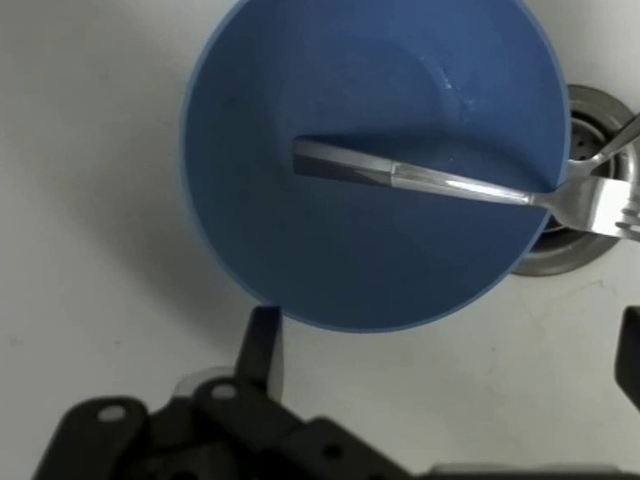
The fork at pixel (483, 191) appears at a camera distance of 301 mm.
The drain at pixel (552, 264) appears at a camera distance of 368 mm.
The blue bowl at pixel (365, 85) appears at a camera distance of 322 mm.
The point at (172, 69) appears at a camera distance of 312 mm.
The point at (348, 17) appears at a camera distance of 303 mm.
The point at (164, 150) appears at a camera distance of 320 mm.
